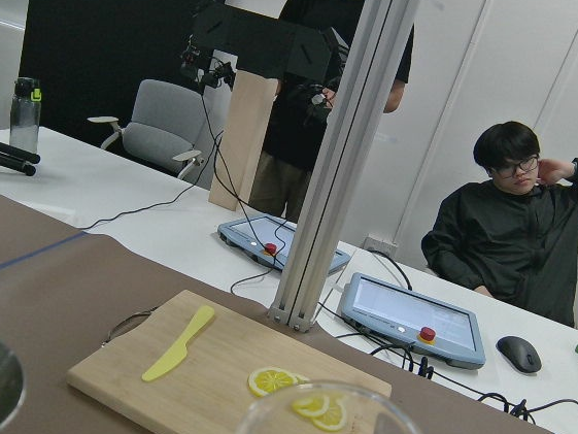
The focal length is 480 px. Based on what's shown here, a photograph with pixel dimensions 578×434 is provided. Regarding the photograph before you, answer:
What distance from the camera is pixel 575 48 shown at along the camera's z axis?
217.0 cm

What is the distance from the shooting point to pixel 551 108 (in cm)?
226.1

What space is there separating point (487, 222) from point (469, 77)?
955 millimetres

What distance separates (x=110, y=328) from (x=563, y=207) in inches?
64.96

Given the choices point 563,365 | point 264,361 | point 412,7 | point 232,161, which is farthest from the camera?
point 232,161

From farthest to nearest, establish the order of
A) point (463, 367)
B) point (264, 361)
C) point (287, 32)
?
point (287, 32) > point (463, 367) > point (264, 361)

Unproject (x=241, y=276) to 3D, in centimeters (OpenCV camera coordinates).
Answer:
(-10.6, 13.3, 105.8)

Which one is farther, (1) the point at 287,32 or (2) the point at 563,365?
(1) the point at 287,32

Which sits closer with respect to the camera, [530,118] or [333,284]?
[333,284]

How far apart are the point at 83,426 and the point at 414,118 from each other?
2277 millimetres

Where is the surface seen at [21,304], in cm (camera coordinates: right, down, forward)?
(-34.9, 11.4, 61.3)

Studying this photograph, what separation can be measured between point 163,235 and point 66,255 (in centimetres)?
39.7

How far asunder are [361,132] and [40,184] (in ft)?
3.146

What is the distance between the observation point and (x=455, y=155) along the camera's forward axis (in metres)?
2.442

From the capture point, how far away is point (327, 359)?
25.68 inches

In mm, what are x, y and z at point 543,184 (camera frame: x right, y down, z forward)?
(926, -120, 1749)

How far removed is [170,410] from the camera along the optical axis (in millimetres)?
495

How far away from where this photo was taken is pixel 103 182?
1.345 metres

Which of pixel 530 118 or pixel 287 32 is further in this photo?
pixel 530 118

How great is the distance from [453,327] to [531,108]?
5.442 ft

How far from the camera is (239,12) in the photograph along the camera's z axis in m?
1.267

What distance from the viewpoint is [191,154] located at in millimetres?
2359

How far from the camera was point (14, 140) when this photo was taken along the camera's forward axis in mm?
1274
